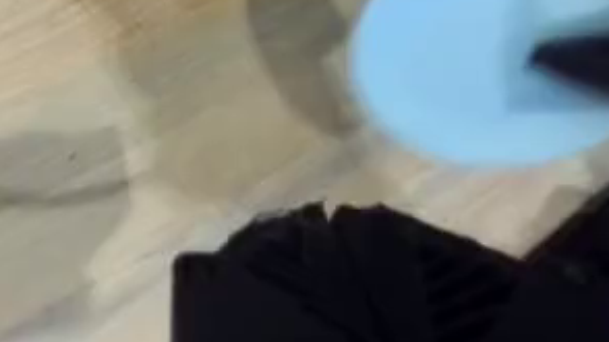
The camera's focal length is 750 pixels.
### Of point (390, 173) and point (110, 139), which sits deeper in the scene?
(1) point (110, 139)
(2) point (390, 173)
2

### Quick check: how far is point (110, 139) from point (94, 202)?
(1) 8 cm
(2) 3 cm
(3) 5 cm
2

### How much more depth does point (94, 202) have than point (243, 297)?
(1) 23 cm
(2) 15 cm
2

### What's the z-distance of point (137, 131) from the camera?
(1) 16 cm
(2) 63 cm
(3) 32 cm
3

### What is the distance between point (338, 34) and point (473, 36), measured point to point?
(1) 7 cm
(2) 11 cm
2

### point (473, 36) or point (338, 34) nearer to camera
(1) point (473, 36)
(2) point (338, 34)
1

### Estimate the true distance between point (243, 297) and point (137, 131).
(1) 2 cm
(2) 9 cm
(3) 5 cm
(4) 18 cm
4

